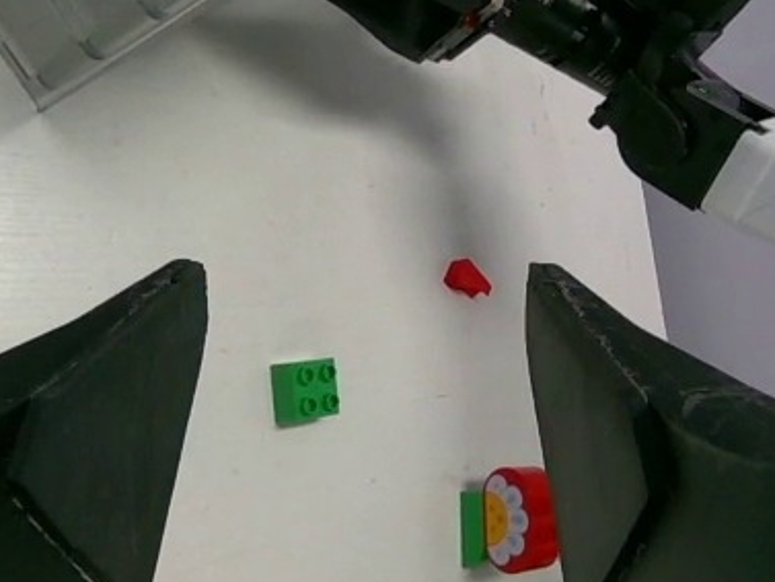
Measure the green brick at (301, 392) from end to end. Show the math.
True size ≈ 3.5 cm
Edges: (272, 396), (335, 388)
Size in the image = √((335 − 272)² + (396 − 388)²) = 64 px
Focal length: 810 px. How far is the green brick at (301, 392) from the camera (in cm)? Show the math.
Depth = focal length × true size ÷ size in the image = 810 × 3.5 ÷ 64 = 44.3 cm
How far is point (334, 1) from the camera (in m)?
0.45
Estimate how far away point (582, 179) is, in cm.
74.5
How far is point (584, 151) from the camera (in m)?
0.76
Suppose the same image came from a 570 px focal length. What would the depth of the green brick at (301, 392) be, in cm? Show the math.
Depth = focal length × true size ÷ size in the image = 570 × 3.5 ÷ 64 = 31.2 cm
